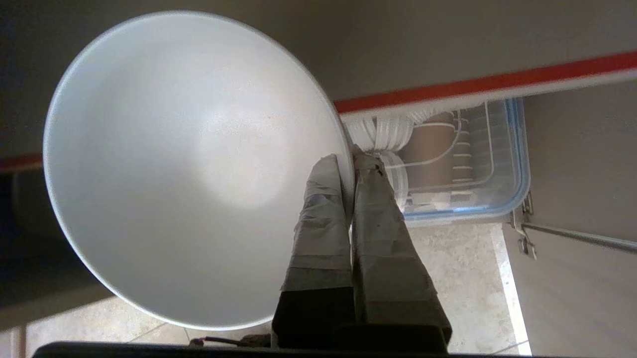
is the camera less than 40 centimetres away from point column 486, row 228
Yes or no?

no

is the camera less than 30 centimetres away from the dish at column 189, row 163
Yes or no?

yes

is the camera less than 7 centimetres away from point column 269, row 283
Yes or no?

no

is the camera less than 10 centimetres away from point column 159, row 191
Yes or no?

no

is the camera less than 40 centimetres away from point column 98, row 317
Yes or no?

no

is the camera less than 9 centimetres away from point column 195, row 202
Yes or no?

no

